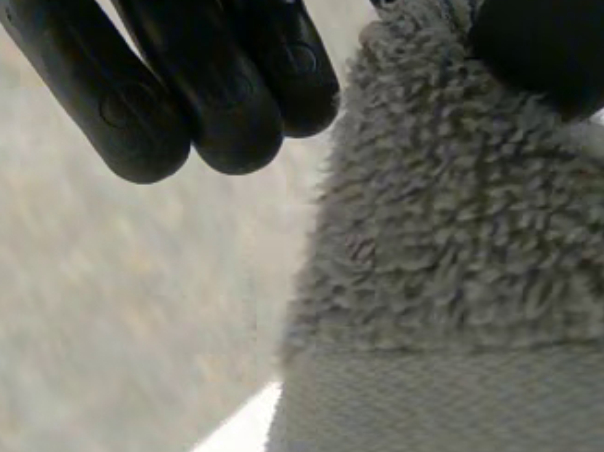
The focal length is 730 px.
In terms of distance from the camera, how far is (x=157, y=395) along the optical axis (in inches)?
28.28

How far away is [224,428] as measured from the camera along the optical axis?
0.750 meters

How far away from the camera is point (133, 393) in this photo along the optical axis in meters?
0.709

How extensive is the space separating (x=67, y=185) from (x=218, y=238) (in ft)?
0.483

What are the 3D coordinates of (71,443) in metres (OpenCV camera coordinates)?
(-0.217, 0.204, 0.698)

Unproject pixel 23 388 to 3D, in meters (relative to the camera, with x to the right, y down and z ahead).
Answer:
(-0.253, 0.147, 0.670)

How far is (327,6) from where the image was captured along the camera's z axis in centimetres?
68.7

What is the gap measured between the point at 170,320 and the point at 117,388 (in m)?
0.081

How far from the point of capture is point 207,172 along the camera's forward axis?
682 mm

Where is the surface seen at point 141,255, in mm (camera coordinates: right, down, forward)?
(-149, 27, 680)

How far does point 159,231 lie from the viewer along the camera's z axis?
680 millimetres

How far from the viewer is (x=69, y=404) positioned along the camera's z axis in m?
0.689

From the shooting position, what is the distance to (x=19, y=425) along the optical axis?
0.676 m

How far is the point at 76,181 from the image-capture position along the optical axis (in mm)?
647
